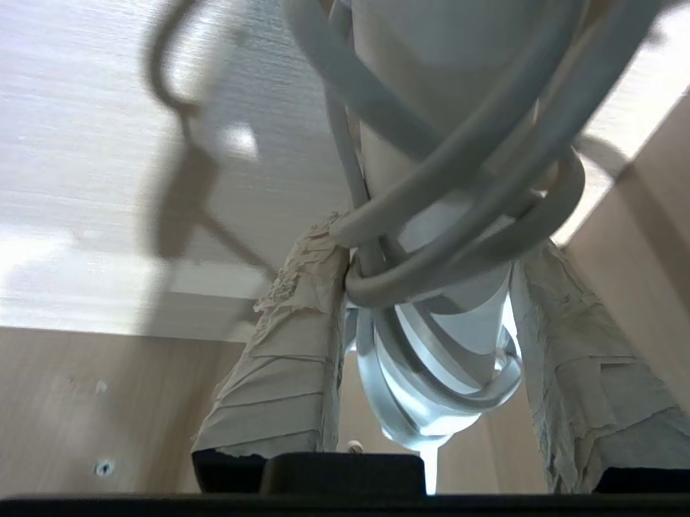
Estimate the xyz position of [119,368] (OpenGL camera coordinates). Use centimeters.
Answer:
(-10.6, -5.2, -23.0)

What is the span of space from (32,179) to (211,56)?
8.1 centimetres

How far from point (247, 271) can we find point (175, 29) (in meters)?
0.106

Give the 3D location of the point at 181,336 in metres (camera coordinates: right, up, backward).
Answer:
(-0.084, -0.040, -0.247)

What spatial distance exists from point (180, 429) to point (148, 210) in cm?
10.5

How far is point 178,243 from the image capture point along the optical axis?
19.3 centimetres

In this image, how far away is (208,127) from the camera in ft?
0.486

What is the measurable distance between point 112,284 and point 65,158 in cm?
7.0

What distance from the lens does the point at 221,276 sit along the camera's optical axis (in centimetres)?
21.0

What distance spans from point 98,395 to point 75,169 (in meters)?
0.113

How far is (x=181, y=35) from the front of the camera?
126 mm

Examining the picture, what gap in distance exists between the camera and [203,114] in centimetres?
14.4

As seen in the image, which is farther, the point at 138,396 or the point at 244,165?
the point at 138,396

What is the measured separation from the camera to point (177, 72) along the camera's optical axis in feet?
0.438

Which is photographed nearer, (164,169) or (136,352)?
(164,169)

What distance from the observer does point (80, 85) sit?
137mm

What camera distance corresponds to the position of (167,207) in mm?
176

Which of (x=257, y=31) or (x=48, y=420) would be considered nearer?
(x=257, y=31)

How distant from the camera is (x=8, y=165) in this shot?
0.159 metres

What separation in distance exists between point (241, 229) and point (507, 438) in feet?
0.565

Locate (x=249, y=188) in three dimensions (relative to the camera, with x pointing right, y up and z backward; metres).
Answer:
(-0.034, 0.025, -0.170)
